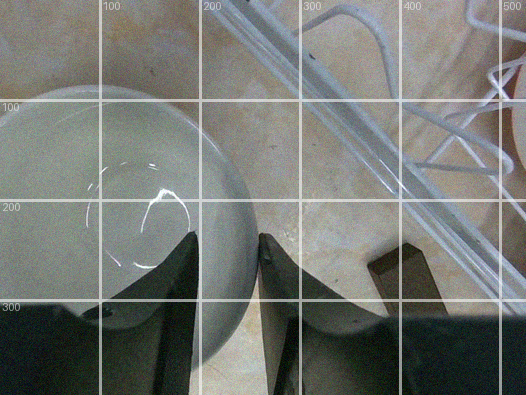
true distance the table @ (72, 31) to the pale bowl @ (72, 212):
8.8 cm
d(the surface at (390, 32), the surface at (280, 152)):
8.7 cm
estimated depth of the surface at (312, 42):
19.8 cm
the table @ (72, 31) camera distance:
17.2 cm
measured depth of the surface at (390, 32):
20.6 cm
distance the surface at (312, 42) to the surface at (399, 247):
13.0 cm
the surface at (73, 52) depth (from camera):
17.4 cm
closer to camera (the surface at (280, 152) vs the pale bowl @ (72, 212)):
the pale bowl @ (72, 212)
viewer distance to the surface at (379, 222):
22.9 cm
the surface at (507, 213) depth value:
24.8 cm
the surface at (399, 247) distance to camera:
23.4 cm
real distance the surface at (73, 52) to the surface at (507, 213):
26.9 cm
